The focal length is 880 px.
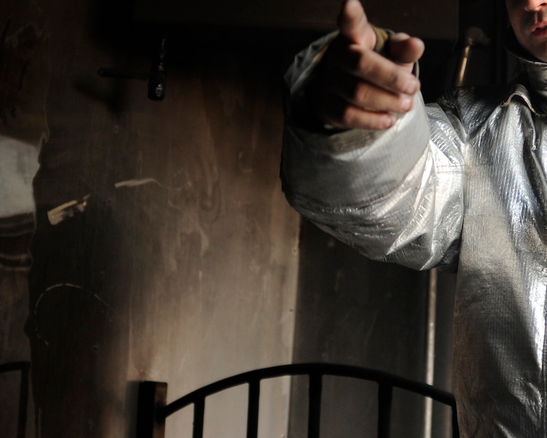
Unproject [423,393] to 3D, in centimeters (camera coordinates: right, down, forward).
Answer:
(32, 37, 185)

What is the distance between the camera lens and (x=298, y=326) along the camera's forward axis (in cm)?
286

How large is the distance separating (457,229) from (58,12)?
153cm

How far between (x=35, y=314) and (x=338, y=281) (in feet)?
3.09

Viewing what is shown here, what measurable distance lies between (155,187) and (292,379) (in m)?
0.76

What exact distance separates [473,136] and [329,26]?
0.98 metres

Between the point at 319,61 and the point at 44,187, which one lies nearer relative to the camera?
the point at 319,61

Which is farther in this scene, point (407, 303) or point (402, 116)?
point (407, 303)

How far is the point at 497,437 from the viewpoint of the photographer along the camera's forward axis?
112 cm

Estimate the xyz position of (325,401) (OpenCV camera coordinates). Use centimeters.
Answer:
(16, 57, 275)

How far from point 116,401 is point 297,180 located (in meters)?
1.47

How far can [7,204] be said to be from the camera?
7.34 feet

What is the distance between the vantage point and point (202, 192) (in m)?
2.67

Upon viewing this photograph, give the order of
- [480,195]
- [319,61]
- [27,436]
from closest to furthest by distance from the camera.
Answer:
1. [319,61]
2. [480,195]
3. [27,436]

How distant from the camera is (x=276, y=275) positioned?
2839 millimetres

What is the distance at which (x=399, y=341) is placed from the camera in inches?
102

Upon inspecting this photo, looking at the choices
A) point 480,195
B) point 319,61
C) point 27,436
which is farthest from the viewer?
point 27,436

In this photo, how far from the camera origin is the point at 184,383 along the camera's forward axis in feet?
8.38

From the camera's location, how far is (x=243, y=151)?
2.79 meters

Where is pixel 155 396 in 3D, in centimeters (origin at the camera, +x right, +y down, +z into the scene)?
(-31, 47, 239)

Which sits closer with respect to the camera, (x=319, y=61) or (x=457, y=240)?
(x=319, y=61)

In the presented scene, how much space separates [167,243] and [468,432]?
1484mm

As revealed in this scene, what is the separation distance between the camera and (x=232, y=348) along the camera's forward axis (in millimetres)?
2689
